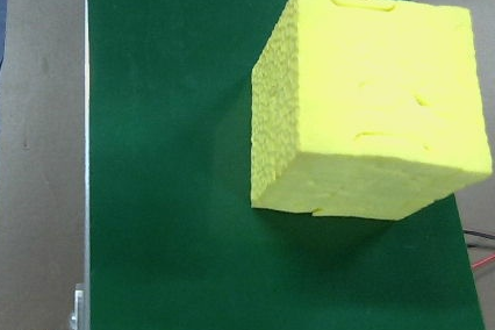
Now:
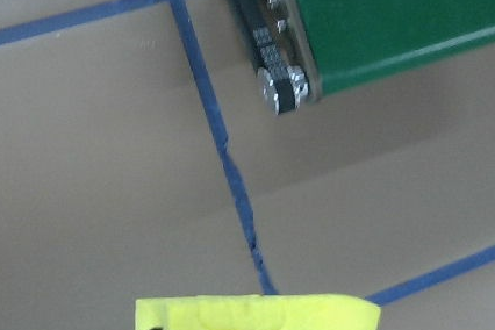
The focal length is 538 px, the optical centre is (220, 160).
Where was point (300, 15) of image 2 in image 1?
out of view
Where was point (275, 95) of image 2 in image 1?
out of view
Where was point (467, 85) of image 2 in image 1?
out of view
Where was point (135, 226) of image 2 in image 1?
out of view
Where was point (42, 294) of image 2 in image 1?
out of view
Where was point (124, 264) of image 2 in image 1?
out of view
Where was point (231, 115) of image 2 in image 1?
out of view
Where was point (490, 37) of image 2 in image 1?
out of view
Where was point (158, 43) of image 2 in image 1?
out of view
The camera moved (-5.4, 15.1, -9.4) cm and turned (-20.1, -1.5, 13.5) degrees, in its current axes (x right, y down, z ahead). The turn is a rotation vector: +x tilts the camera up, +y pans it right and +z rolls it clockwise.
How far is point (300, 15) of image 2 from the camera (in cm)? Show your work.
In image 1: out of view, so can't triangulate
Estimated depth ≈ 28.9 cm
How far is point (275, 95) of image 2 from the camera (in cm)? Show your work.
In image 1: out of view, so can't triangulate
Estimated depth ≈ 28.9 cm
